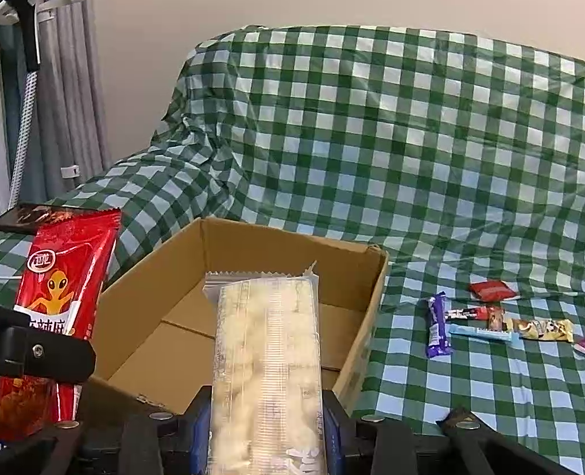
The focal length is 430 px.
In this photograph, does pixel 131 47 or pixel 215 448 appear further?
pixel 131 47

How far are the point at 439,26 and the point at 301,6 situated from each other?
311mm

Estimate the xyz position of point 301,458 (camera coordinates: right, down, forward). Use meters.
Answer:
(0.003, 0.060, 0.107)

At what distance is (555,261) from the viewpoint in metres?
0.73

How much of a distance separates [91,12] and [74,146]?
16.32 inches

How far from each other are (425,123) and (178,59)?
0.66m

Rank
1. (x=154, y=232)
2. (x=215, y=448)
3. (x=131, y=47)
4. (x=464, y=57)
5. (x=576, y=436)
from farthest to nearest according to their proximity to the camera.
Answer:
(x=131, y=47) → (x=464, y=57) → (x=154, y=232) → (x=576, y=436) → (x=215, y=448)

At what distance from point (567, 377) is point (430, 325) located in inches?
8.90

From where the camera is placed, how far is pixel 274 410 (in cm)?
11.8

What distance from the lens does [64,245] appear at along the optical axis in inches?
7.52

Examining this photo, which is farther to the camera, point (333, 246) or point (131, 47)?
point (131, 47)

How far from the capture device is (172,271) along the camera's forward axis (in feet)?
1.88

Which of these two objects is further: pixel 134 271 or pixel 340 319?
pixel 340 319

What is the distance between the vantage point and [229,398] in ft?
0.40

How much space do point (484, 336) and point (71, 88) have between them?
1126mm

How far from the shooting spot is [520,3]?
74.2cm

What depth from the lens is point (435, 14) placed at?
2.656 feet

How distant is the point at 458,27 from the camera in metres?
0.81

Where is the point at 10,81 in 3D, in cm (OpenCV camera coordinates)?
(-69.9, -42.6, 86.7)

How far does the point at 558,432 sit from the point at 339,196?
59.2 centimetres

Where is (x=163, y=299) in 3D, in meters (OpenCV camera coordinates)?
(-0.176, 0.082, 0.564)

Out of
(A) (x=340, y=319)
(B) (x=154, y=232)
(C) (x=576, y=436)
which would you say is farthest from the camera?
(B) (x=154, y=232)

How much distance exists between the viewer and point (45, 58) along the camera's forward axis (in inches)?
31.54
